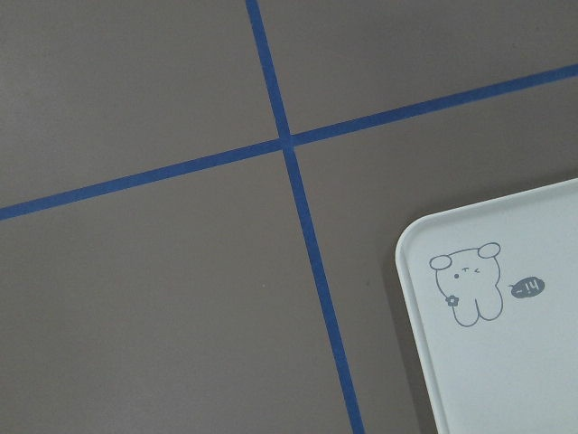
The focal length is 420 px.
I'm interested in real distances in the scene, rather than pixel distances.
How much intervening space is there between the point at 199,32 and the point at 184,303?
0.748 feet

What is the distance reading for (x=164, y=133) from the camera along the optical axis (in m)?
0.35

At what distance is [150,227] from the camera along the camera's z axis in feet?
1.16

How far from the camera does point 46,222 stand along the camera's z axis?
0.35 metres

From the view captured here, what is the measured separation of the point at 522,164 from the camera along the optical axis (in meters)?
0.35

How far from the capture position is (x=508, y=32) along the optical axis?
1.144ft

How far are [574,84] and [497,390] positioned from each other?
0.858 ft

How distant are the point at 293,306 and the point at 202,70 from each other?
0.21m

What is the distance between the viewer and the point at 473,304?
0.34 metres

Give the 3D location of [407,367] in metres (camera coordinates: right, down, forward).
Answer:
(0.098, 0.123, 0.348)

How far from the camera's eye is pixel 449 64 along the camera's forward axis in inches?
13.76

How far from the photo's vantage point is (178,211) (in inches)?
13.87

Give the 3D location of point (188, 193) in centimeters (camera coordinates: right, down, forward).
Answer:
(-8.5, -2.1, 35.2)

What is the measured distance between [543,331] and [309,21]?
1.056 ft

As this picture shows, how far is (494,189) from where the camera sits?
348 millimetres

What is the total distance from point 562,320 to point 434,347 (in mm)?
107

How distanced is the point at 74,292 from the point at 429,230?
30.1cm

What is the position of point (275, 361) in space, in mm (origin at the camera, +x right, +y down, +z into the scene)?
(-11, 118, 350)
